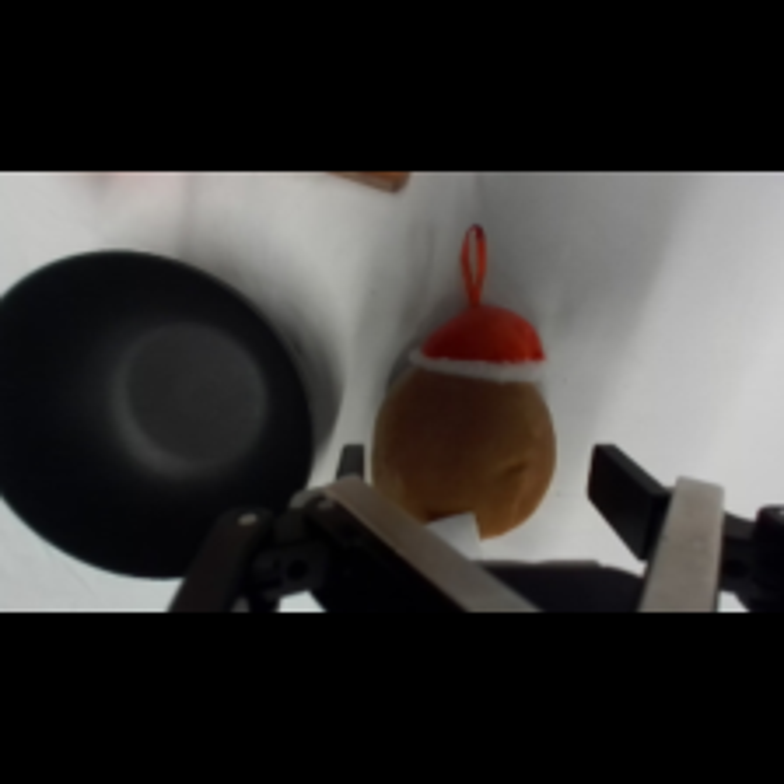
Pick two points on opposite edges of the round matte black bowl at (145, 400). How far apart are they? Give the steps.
True size ~ 16.8 cm
Edge pixels: (155, 260), (155, 575)
Size in pixels = 575 - 260 = 315 px
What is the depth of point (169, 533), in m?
0.249
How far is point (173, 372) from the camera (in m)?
0.262
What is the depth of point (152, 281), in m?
0.218
